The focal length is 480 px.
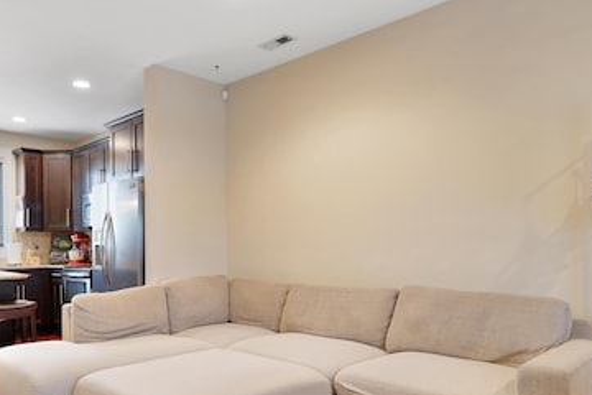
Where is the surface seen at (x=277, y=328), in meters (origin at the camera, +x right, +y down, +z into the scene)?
(-0.16, 1.08, 3.86)

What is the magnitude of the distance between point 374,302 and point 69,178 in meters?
4.95

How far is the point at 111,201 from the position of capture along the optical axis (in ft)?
15.8

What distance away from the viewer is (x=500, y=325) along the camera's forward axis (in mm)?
2830

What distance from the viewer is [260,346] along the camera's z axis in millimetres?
3187

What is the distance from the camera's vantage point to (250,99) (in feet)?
15.4

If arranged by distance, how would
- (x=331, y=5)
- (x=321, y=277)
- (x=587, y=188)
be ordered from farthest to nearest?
(x=321, y=277) → (x=331, y=5) → (x=587, y=188)

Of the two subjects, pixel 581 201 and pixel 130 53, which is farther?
pixel 130 53

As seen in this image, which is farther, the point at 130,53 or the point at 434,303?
the point at 130,53

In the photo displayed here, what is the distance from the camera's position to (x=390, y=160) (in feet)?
12.2

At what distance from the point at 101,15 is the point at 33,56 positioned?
1052mm

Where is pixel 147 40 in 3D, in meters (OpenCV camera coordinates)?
(-1.17, -1.21, 3.79)

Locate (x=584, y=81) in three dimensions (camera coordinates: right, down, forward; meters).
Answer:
(1.60, -0.63, 2.97)

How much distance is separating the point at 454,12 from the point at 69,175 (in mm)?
5283

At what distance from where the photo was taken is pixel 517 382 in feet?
7.46

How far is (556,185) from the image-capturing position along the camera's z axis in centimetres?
301

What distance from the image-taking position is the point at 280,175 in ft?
14.4

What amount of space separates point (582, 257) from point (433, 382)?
1195mm

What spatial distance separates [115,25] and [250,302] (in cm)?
239

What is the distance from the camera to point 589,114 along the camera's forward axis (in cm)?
295

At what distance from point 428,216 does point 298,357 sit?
1.37 m

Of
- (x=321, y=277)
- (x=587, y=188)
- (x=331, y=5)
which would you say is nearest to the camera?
(x=587, y=188)
